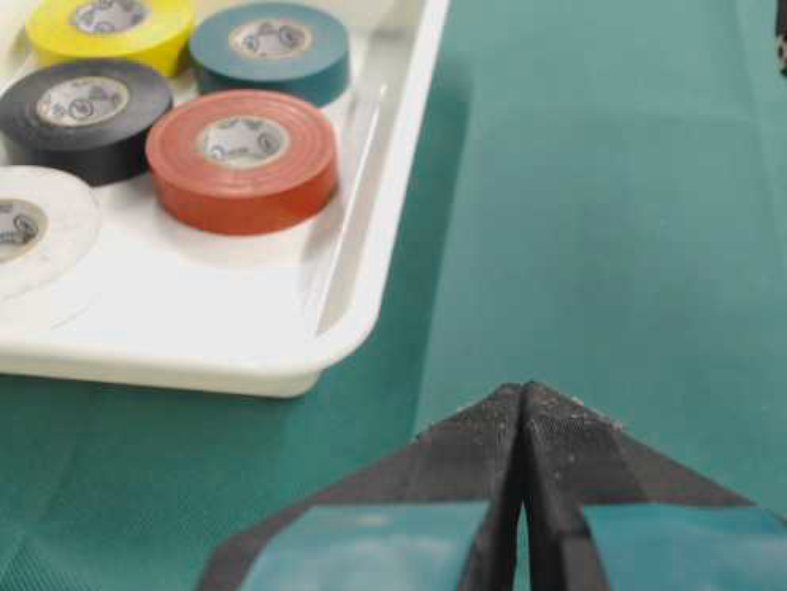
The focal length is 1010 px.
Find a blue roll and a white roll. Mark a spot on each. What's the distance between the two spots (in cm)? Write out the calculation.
Blue roll: pixel (262, 46), depth ≈ 39.9 cm
White roll: pixel (51, 221), depth ≈ 31.6 cm
Gap in the image plane ≈ 9.5 cm
Depth gap = 39.9 - 31.6 = 8.3 cm
Distance = √(gap in the image plane² + depth gap²) = √(9.5² + 8.3²) = 12.6 cm
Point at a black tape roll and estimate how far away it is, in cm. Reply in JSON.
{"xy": [80, 118], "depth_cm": 35.9}
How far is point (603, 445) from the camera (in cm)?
11.2
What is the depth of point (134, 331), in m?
0.32
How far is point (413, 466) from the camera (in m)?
0.11
